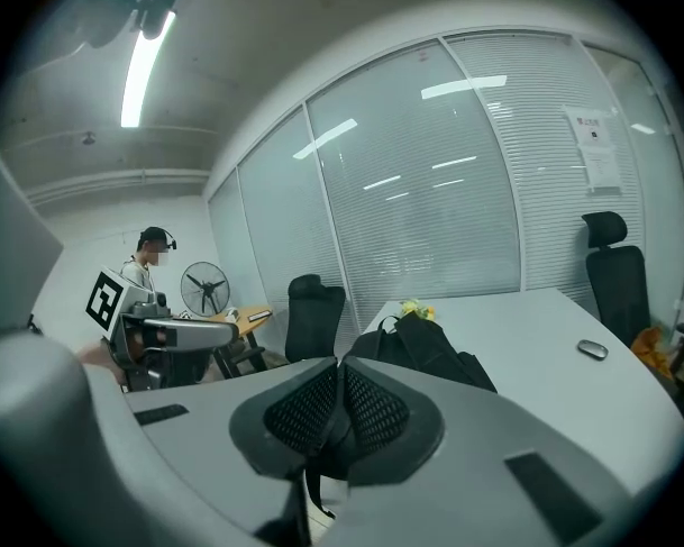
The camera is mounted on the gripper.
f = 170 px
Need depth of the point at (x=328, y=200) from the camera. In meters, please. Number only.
1.140
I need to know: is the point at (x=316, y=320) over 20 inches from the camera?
Yes.
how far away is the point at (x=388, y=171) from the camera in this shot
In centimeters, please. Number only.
89.4
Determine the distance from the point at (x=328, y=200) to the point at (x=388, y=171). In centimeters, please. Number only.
44.9
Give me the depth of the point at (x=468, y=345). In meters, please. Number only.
0.470
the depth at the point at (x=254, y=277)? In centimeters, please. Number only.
185.6
